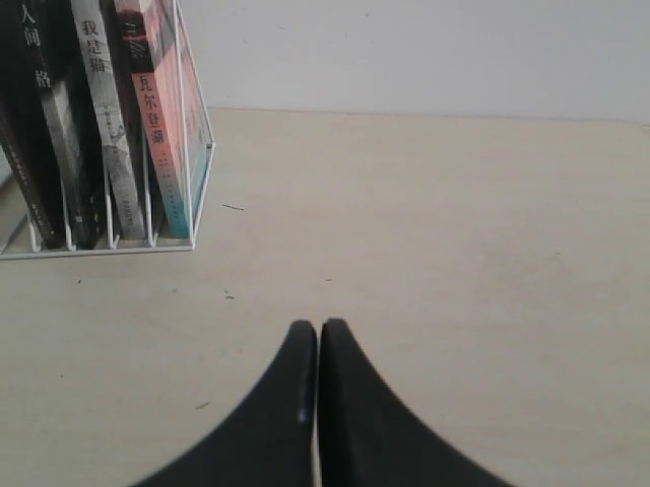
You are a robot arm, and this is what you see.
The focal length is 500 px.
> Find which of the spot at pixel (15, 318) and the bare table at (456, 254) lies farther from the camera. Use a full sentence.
Seen from the camera, of the spot at pixel (15, 318) and the bare table at (456, 254) the further one is the bare table at (456, 254).
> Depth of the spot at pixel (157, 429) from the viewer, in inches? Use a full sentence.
The distance from the camera to the spot at pixel (157, 429) is 11.4 inches.
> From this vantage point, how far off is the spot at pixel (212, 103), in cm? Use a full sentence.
Relative to the camera, the spot at pixel (212, 103) sits at a depth of 68.3 centimetres.
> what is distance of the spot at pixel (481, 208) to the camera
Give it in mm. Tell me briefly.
The spot at pixel (481, 208) sits 489 millimetres from the camera.
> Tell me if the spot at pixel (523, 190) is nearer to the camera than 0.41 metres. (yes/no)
No.
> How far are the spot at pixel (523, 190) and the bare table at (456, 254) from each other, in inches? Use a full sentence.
The direct distance between the spot at pixel (523, 190) and the bare table at (456, 254) works out to 5.5 inches.
